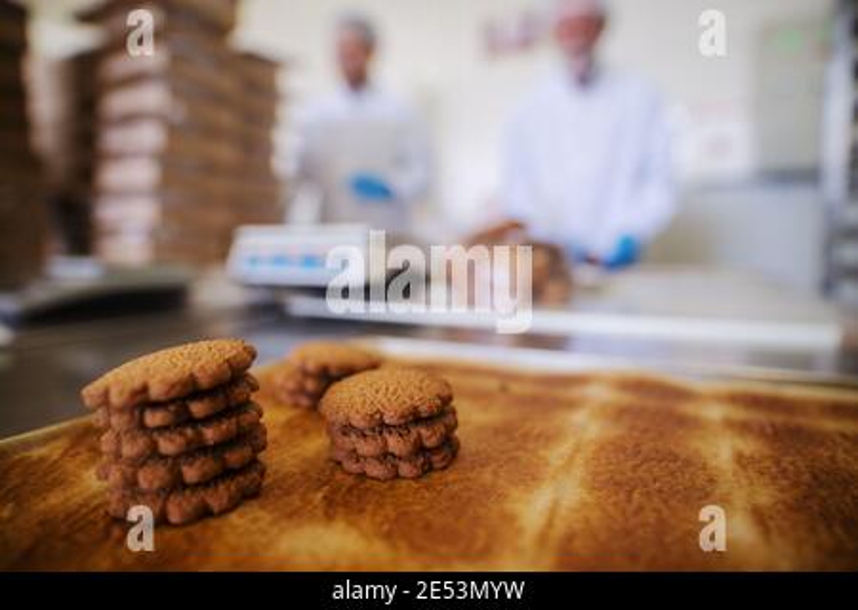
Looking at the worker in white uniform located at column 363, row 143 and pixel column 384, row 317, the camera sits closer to pixel column 384, row 317.
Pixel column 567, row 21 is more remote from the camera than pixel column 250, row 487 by 4.5 feet.
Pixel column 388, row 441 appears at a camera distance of 2.4 feet.
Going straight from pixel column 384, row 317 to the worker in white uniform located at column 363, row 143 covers 4.0 feet.
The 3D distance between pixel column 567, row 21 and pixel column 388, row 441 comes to 6.0 feet.
